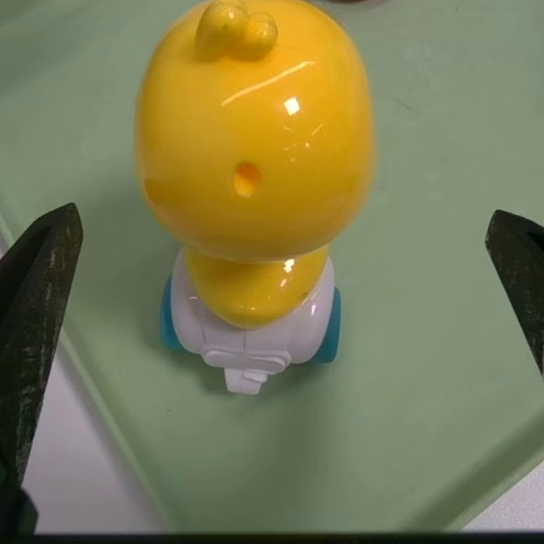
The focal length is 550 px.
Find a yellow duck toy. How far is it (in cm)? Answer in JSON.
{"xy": [254, 114], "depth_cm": 8.7}
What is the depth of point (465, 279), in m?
0.19
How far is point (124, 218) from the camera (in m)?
0.21
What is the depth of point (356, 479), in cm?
17.1
